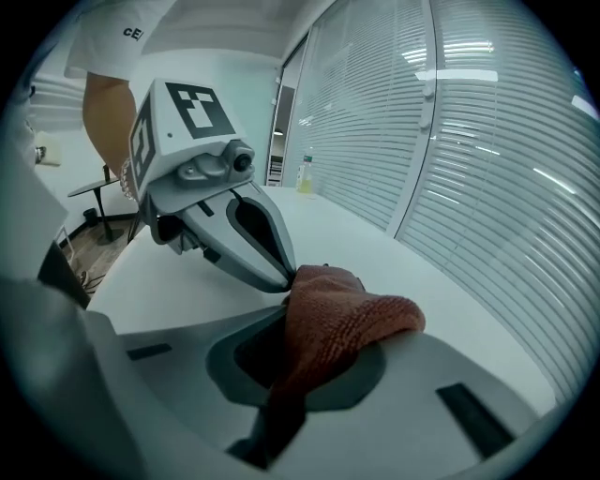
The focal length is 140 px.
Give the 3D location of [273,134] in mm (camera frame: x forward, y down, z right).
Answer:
(1618, -1372, -367)

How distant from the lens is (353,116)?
0.459 m

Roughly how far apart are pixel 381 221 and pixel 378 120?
35.9cm

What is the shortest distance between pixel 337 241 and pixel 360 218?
0.211m

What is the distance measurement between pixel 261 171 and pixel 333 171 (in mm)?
1539

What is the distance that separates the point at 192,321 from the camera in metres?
0.113

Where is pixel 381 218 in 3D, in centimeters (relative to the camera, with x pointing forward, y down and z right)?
(42.7, -6.3, 26.2)

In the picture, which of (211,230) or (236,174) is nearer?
(211,230)

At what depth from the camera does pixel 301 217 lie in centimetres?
38.1

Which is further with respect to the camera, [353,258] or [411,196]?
[411,196]

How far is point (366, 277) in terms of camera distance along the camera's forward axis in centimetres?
21.1

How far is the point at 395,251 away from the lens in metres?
0.295

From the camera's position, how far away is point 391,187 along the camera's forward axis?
0.382 metres

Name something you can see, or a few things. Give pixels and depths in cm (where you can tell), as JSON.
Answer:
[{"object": "cloth", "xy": [342, 314]}, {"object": "bottle", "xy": [306, 173], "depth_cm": 64.0}]

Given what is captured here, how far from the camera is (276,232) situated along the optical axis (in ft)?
0.457

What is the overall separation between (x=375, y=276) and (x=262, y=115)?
2.140 m

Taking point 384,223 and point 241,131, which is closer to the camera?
point 241,131

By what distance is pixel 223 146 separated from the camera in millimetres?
96
